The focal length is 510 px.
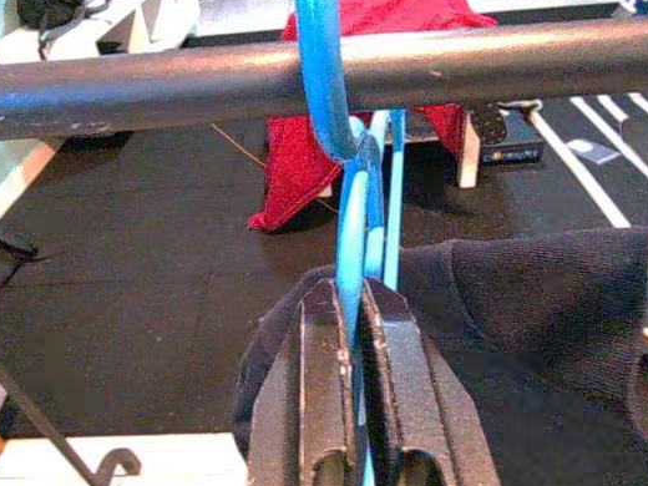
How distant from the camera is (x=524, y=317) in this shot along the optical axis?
152mm

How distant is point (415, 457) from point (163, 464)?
1032 mm

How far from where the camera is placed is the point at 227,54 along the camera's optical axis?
0.12 metres

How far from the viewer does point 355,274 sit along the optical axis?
0.10 meters

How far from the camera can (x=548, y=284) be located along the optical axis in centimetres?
14.7

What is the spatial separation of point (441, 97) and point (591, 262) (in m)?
0.06

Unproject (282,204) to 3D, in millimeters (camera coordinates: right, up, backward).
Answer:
(-115, 104, -1369)

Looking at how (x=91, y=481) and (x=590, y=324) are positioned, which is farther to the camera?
(x=91, y=481)

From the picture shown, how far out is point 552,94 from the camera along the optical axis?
0.411ft

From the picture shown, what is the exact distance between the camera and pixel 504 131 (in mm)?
1115

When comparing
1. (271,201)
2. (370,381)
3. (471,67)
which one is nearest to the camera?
(370,381)

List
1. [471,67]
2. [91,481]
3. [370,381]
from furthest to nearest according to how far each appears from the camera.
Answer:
[91,481] → [471,67] → [370,381]

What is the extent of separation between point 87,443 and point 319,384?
111.8 centimetres

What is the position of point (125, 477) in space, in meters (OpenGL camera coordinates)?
(-0.379, -0.447, -0.956)

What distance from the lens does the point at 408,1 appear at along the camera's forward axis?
136.4cm

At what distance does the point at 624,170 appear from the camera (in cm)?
148.6

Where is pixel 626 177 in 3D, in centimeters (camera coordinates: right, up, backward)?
(85.8, 18.7, -146.1)

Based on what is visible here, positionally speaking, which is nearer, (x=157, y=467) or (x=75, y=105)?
(x=75, y=105)

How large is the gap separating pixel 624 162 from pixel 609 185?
12.8cm

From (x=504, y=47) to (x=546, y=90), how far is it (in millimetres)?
16

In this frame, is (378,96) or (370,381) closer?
(370,381)

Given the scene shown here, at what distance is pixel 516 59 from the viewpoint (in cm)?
11.8

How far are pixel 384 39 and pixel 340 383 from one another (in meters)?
0.08
